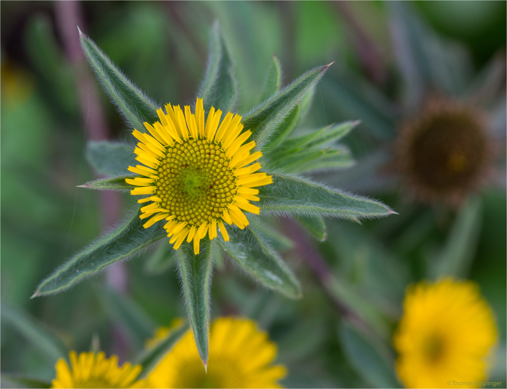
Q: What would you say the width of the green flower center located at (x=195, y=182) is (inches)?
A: 0.5 inches
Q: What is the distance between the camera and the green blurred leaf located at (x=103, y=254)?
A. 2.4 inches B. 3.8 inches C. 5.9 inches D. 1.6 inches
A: B. 3.8 inches
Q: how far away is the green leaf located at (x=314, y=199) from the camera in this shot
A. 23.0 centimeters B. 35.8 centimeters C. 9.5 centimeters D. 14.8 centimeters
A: C. 9.5 centimeters
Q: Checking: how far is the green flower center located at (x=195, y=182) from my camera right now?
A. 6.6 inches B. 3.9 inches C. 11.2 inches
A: B. 3.9 inches
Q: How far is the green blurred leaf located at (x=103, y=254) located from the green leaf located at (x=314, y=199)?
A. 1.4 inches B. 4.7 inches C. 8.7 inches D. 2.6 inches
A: A. 1.4 inches
